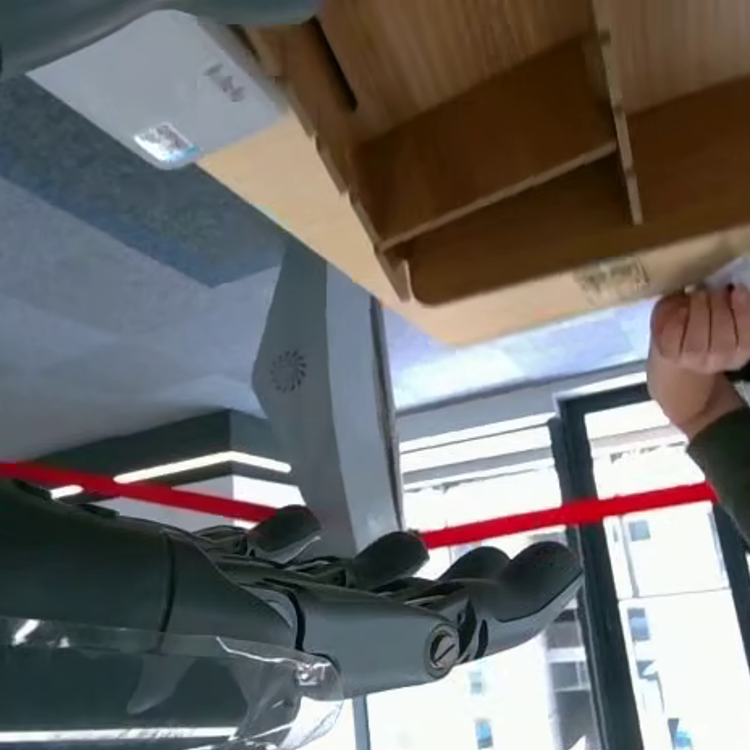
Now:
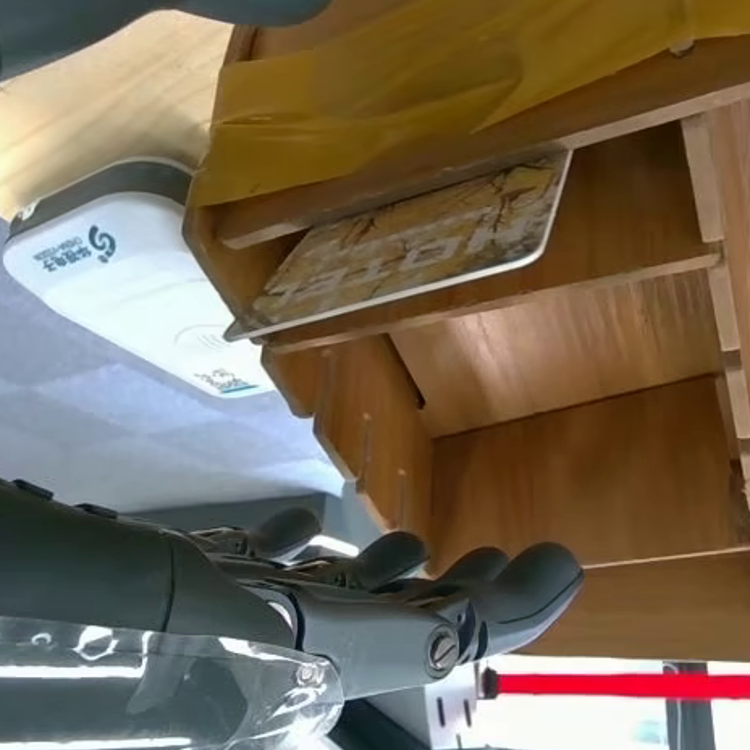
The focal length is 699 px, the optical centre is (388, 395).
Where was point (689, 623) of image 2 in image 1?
[580, 242]
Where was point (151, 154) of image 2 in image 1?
out of view
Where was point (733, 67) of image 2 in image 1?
out of view
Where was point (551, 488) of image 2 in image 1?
[466, 148]
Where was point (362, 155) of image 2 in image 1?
out of view
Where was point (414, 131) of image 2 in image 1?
out of view
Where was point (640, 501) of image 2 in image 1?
[534, 135]
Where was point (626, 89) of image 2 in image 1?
out of view
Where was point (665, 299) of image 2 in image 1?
out of view
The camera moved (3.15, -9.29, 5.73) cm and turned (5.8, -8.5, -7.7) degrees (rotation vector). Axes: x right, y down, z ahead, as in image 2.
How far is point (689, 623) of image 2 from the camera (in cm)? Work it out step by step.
Same point in image 1: (580, 242)
Lens distortion: small
With the camera's turn undone = (580, 242) rotated by (-5.8, 8.5, 7.7) degrees = (708, 343)
Shift in y = 343 - 623 = -280 px
Pixels from centre = 343 - 395 = -52 px
Depth = (focal length × move down - pixels from centre × move ahead) / shift = (699 × (-9.29) - (-52) × 5.73) / (-280) = (-6493.71 - (-297.96)) / (-280) = -6195.75 / (-280) = 22.1 cm
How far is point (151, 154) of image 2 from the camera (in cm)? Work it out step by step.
Same point in image 1: out of view, so can't triangulate
Depth by eye ≈ 22.9 cm
